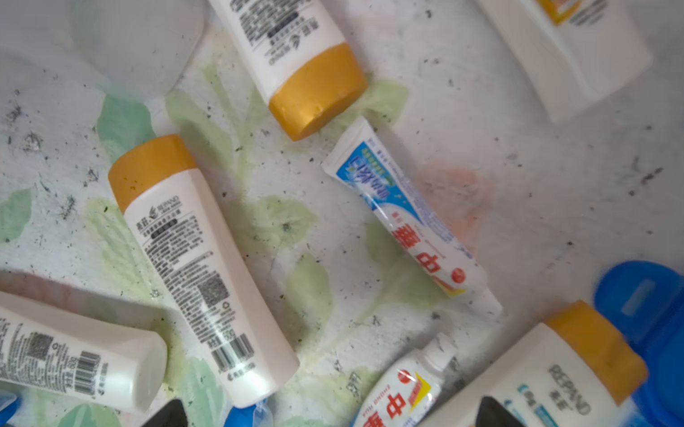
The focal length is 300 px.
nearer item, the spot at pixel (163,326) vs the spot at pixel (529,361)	the spot at pixel (529,361)
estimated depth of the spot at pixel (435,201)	15 cm
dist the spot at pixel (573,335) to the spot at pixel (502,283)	3 cm
